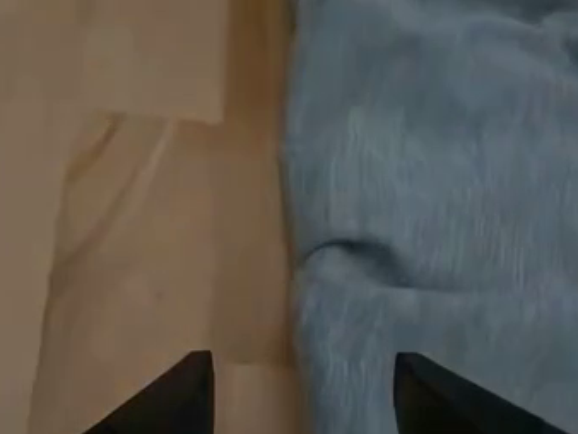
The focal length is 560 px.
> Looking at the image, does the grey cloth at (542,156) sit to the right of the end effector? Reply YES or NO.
YES
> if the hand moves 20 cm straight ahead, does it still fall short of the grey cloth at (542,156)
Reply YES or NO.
NO
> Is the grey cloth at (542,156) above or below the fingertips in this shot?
above
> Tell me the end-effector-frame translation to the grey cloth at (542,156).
9.5 cm right, 2.7 cm up and 11.0 cm forward
